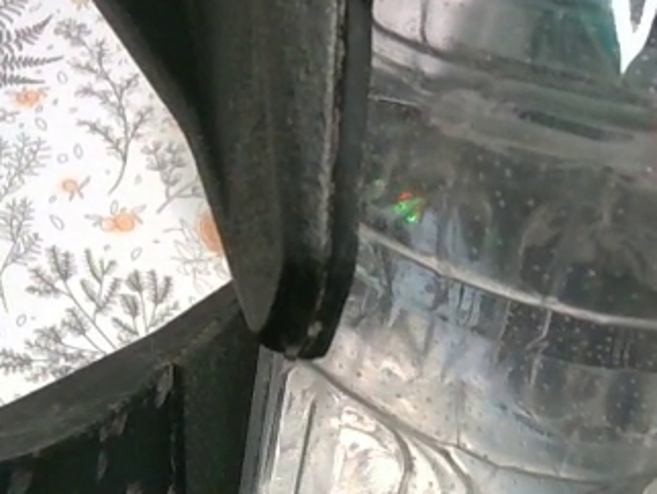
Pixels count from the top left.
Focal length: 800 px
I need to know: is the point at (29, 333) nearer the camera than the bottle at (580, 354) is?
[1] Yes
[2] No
2
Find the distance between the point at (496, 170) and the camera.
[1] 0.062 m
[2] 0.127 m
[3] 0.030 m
1
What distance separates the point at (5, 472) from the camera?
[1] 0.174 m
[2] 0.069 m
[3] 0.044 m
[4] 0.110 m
2
